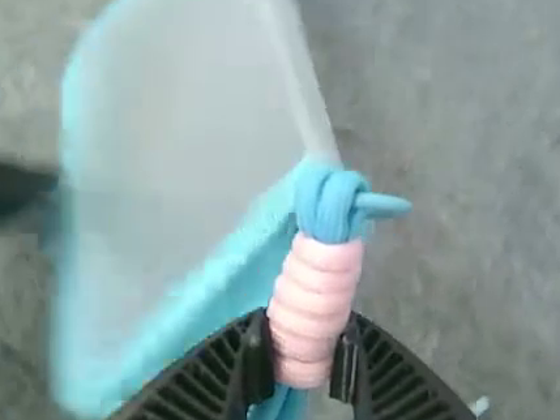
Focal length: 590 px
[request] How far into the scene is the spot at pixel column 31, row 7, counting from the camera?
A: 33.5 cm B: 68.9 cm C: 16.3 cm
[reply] A
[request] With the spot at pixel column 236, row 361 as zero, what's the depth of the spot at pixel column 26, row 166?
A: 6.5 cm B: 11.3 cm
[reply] B
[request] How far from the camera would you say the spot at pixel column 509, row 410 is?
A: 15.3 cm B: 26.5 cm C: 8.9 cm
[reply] B
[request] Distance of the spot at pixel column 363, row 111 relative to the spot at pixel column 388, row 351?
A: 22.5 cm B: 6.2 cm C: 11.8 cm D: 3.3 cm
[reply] A
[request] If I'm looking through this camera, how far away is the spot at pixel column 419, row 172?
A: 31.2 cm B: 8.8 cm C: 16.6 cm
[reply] A
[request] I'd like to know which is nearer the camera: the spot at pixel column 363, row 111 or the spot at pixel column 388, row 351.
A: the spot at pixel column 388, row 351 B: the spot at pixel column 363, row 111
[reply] A
